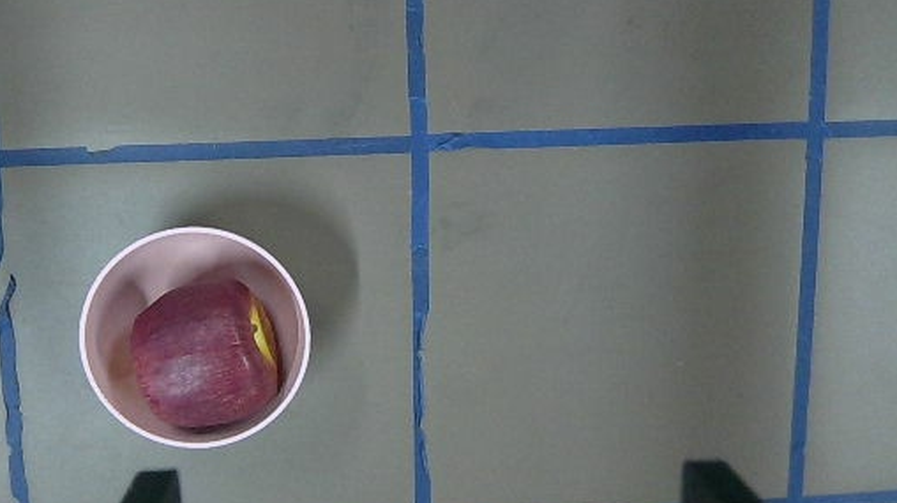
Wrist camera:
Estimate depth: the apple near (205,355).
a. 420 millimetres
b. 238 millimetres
a
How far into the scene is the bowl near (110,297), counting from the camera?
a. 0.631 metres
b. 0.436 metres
b
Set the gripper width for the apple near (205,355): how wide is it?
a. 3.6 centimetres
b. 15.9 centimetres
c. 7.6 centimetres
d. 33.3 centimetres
c
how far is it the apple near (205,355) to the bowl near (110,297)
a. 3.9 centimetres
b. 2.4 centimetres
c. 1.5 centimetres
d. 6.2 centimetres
d
